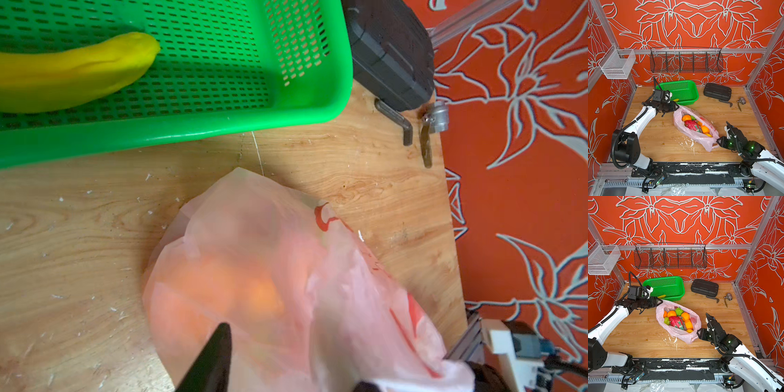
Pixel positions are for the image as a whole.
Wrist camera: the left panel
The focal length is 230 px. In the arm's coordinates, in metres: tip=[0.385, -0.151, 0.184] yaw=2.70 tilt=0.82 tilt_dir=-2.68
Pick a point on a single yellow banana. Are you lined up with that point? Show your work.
Single yellow banana: at (46, 72)
Spot straight below the gripper: (179, 278)
Offset right in the picture ≈ -0.103 m
Offset up in the picture ≈ 0.140 m
Picture right, in the arm's axes = (cos(yaw), sin(yaw)) = (cos(2.70), sin(2.70)) = (-0.904, 0.427)
Picture up, in the arm's axes = (-sin(yaw), cos(yaw)) = (-0.427, -0.904)
Move = offset right × picture right + offset up × picture up = -0.103 × (-0.904, 0.427) + 0.140 × (-0.427, -0.904) = (0.033, -0.171) m
Target = tip + move = (0.385, -0.151) + (0.033, -0.171) = (0.418, -0.322) m
Distance to move = √(0.033² + (-0.171)²) = 0.174 m
Lined up (within 0.02 m)? 0.174 ≥ 0.02, so no
